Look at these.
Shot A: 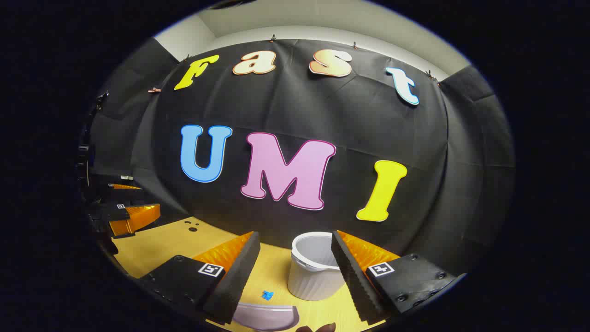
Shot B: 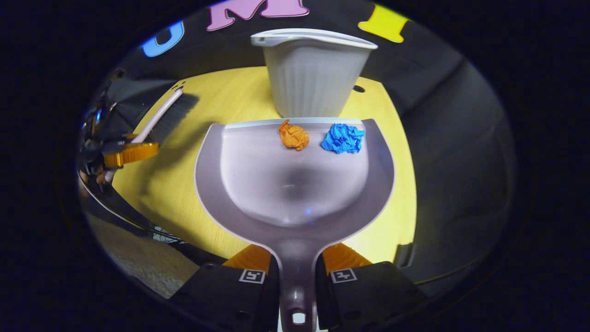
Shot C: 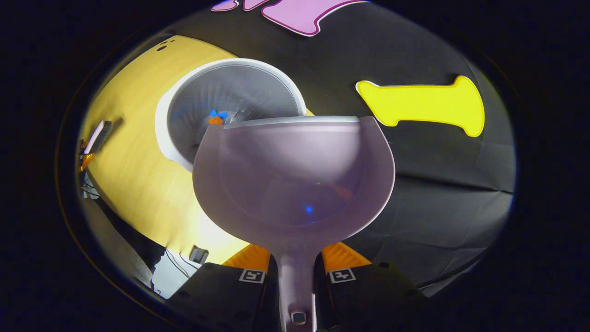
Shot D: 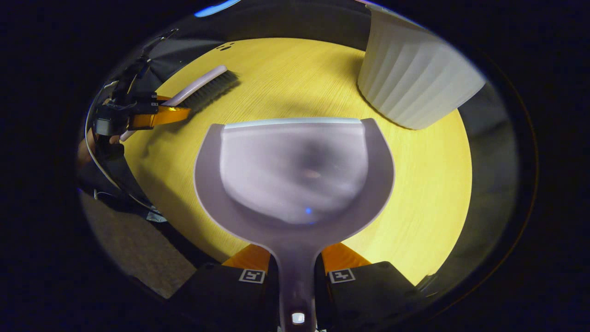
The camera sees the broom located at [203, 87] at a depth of one hundred ninety-two millimetres.
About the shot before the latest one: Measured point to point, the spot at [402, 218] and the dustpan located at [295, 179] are six hundred twenty-five millimetres apart.
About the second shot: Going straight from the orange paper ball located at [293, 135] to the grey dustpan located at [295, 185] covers sixty-six millimetres.
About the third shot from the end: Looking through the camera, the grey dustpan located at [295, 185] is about one hundred sixty-four millimetres away.
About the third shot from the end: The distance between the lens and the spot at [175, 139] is two hundred forty-seven millimetres.
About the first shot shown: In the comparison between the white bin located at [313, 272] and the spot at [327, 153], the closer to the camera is the white bin located at [313, 272].
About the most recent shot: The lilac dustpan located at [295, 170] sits one hundred sixty-seven millimetres from the camera.
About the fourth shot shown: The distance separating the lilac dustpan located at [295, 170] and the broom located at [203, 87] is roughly two hundred forty-six millimetres.
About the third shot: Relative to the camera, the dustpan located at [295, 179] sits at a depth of one hundred seventy-two millimetres.
